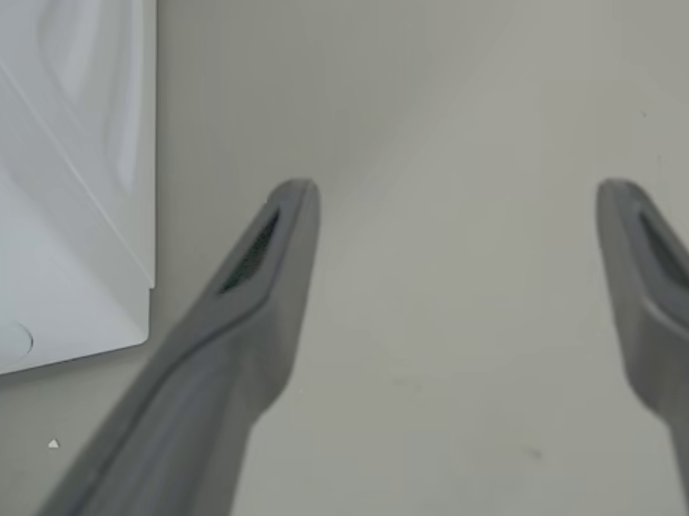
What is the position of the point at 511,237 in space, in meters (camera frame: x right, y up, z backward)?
(0.135, 0.017, -0.564)

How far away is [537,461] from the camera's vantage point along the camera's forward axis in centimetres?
48.0

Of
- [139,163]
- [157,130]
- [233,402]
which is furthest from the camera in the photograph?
[157,130]

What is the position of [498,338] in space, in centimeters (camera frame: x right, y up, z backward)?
(11.4, -5.9, -52.6)

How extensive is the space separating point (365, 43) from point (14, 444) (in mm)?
447

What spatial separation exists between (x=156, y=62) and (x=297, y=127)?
17.3 cm

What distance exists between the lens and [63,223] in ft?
1.331

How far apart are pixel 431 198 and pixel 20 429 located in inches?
13.49

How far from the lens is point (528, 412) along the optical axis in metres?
0.497

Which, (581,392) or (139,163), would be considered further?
(139,163)

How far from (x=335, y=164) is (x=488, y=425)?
0.841 feet

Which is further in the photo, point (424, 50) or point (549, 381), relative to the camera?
point (424, 50)

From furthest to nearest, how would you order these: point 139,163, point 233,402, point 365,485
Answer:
point 139,163 > point 365,485 > point 233,402

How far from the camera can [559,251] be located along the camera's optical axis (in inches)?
21.74

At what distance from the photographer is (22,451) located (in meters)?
0.529

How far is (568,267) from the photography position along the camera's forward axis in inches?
21.45

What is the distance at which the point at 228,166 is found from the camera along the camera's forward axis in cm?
63.3

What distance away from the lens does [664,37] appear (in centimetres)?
64.9

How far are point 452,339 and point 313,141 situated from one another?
225 millimetres

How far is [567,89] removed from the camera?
0.632 metres

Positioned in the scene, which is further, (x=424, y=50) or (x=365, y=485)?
(x=424, y=50)

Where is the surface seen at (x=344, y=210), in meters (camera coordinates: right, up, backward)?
(0.000, 0.042, -0.596)

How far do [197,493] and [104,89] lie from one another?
49.6 centimetres
